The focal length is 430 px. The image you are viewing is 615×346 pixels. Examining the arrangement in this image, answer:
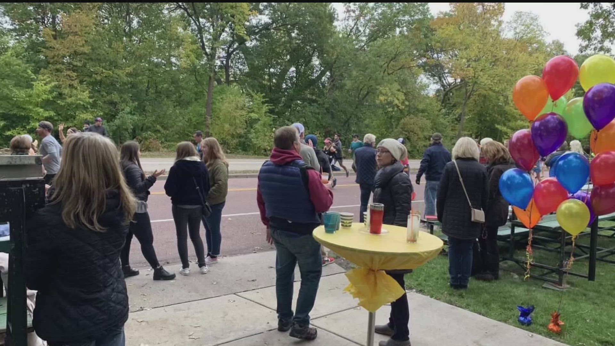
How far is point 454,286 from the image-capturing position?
5.25 meters

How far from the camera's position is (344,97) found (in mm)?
30109

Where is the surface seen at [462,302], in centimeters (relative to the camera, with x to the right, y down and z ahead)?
(177, 148, 486)

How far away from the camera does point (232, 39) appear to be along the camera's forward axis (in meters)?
29.7

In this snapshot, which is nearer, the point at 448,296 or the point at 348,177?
the point at 448,296

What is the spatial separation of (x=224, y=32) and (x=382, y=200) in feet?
89.6

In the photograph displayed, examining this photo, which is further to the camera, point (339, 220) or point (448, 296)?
point (448, 296)

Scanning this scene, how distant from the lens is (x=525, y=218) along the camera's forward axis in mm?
4922

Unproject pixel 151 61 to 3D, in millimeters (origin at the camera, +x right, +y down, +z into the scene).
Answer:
(-9786, -6976, 26703)

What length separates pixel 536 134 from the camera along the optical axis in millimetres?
4344

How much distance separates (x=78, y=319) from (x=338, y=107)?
2879 centimetres

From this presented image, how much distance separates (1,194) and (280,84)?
30885mm

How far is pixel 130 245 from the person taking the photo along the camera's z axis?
22.2 feet

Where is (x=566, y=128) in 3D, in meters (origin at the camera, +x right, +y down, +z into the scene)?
(2.65, -0.45, 4.36)

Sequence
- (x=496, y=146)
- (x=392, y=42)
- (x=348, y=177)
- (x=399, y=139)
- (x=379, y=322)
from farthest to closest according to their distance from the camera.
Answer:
(x=392, y=42)
(x=348, y=177)
(x=399, y=139)
(x=496, y=146)
(x=379, y=322)

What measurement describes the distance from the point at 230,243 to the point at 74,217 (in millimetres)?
5222

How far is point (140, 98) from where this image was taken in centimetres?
2647

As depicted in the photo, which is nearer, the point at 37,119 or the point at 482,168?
the point at 482,168

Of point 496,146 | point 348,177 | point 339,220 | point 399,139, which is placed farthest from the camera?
point 348,177

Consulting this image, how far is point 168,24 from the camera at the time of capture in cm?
2672

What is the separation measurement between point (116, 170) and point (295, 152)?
1734 mm

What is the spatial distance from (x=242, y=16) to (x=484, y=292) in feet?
83.0

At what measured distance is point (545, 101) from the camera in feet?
14.8
